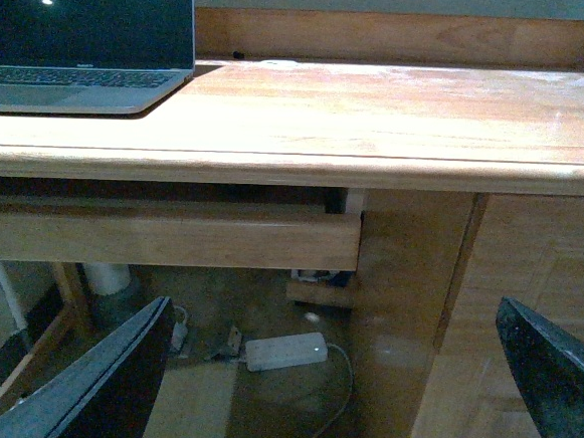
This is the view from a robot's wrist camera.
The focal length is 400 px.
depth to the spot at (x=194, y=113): 0.391m
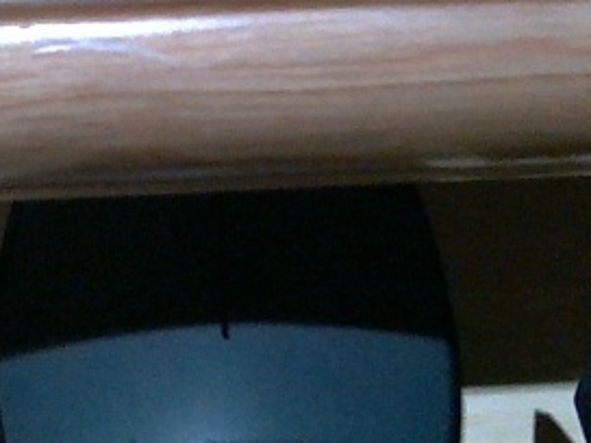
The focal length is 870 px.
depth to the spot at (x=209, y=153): 0.066m
